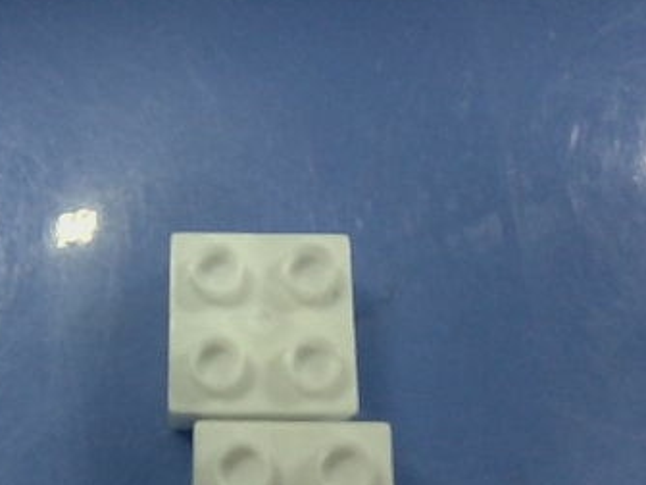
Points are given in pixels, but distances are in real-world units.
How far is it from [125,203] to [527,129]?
8.7 cm

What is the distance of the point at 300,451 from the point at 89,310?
0.052m

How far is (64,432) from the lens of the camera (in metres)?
0.159

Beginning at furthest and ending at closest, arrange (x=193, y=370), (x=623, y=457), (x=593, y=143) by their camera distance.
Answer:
1. (x=593, y=143)
2. (x=623, y=457)
3. (x=193, y=370)

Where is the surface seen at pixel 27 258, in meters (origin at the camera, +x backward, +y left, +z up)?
(-0.169, 0.058, -0.003)

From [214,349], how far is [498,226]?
6.9cm

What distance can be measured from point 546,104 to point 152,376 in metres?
0.103

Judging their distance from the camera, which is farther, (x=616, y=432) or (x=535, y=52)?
(x=535, y=52)

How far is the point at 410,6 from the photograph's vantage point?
0.202 m

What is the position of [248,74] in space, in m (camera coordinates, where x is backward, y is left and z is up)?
(-0.190, 0.016, 0.036)

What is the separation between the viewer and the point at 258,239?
0.157 metres

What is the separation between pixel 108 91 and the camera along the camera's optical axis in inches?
7.25

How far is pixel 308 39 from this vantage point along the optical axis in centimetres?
19.6

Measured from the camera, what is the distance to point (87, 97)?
18.3 cm

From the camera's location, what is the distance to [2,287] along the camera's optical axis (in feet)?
0.546

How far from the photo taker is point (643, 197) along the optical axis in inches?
7.64

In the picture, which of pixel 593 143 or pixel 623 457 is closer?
pixel 623 457

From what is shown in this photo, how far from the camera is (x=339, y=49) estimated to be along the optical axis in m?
0.196

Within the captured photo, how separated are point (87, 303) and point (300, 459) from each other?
0.054 meters

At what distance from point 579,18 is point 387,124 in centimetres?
5.3

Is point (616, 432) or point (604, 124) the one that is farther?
point (604, 124)

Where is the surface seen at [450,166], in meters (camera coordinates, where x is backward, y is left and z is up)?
(-0.190, -0.026, 0.016)

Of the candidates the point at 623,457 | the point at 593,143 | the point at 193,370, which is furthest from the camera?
the point at 593,143
